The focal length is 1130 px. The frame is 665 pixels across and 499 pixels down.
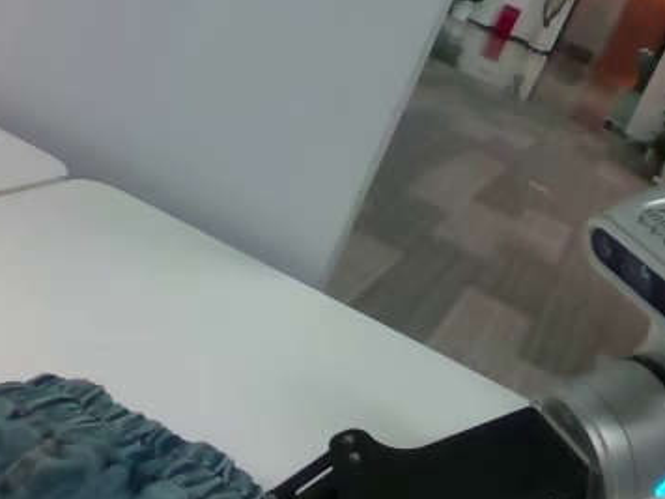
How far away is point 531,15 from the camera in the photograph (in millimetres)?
5018

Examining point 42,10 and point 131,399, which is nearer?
point 131,399

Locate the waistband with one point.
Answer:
[127, 458]

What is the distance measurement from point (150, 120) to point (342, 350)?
0.254 m

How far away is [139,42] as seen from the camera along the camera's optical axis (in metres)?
0.863

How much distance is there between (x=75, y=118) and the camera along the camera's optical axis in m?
0.891

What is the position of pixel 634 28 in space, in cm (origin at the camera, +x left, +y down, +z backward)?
(-130.7, -95.8, -492.1)

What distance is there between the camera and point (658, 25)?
4.893m

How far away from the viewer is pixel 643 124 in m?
4.907

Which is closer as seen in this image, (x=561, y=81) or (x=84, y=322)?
(x=84, y=322)

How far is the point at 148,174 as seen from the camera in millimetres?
884

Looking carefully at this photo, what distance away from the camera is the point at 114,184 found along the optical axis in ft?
2.933

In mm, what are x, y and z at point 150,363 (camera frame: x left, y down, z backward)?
(100, 62, -626)

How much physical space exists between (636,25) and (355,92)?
437.2cm

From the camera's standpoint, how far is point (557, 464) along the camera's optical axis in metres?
0.438

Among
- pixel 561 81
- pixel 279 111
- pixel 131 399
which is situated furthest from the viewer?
pixel 561 81

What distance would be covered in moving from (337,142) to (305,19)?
9.3 cm

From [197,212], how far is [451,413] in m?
0.272
